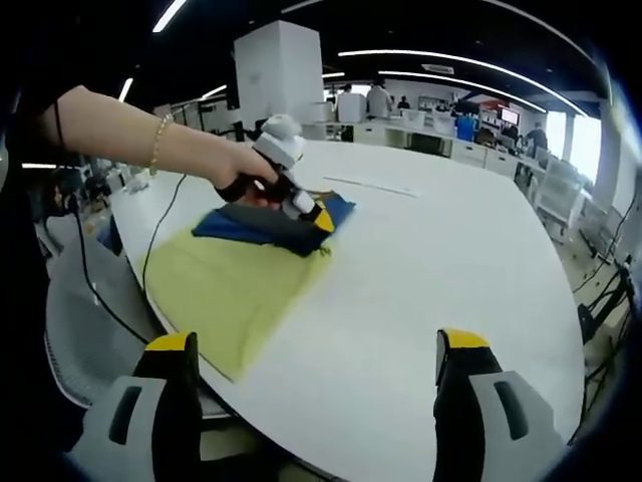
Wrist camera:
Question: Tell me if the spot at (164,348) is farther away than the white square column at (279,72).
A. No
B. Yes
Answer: A.

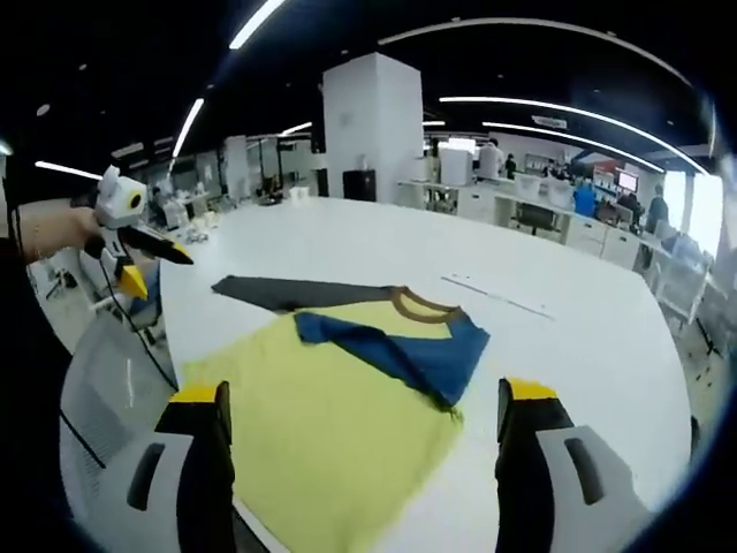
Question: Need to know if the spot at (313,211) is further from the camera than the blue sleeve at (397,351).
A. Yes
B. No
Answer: A.

